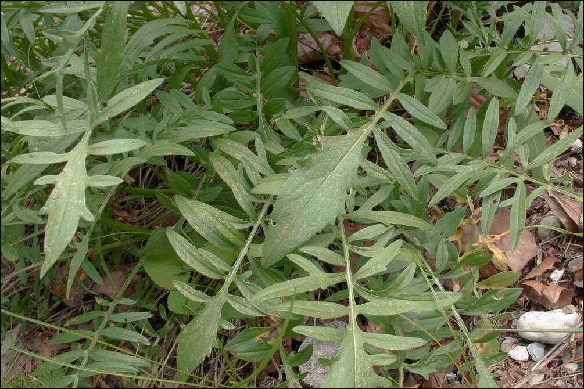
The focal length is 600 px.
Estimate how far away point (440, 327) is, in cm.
48.7
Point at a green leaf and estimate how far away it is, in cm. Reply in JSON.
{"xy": [313, 195], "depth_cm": 43.8}
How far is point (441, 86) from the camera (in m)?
0.492
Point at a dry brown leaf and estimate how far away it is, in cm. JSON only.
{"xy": [504, 243], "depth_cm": 56.6}
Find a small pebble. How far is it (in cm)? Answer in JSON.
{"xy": [547, 324], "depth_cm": 51.3}
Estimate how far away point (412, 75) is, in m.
0.499
